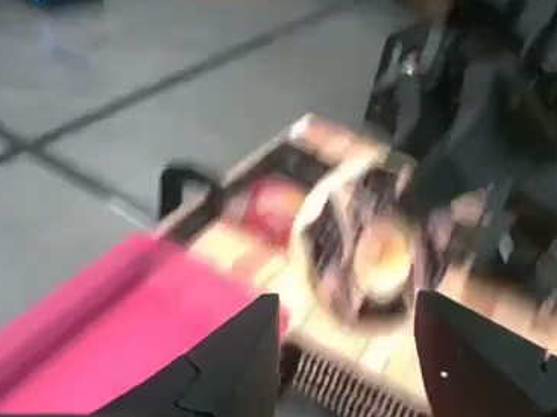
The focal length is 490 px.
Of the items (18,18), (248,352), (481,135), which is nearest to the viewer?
(248,352)

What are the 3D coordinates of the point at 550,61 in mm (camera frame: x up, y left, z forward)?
(62, -115, 201)

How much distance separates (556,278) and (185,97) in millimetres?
2402

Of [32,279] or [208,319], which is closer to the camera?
[208,319]

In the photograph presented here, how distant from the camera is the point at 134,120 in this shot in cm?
249.2

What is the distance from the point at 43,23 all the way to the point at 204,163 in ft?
5.88

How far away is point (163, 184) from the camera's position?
26.52 inches

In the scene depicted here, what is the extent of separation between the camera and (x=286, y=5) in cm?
425.2

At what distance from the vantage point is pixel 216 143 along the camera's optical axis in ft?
7.95

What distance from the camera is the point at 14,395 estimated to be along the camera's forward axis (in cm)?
42.8

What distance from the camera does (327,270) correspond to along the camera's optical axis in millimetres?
219

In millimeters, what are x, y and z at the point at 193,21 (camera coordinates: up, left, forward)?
(1348, 609, 3640)

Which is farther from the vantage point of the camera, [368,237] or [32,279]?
[32,279]

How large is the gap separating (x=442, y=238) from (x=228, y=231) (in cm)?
41.4

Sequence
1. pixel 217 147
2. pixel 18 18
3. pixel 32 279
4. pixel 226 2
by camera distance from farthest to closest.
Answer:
pixel 226 2
pixel 18 18
pixel 217 147
pixel 32 279

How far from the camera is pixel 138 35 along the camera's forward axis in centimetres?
330.4

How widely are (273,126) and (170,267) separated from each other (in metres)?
2.18

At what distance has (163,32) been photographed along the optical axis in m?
3.41

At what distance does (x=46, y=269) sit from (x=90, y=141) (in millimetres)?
803

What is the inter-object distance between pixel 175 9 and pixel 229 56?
2.734 feet

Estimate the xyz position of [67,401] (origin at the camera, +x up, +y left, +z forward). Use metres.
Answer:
(-0.168, 0.183, 0.430)

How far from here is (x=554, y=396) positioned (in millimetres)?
59
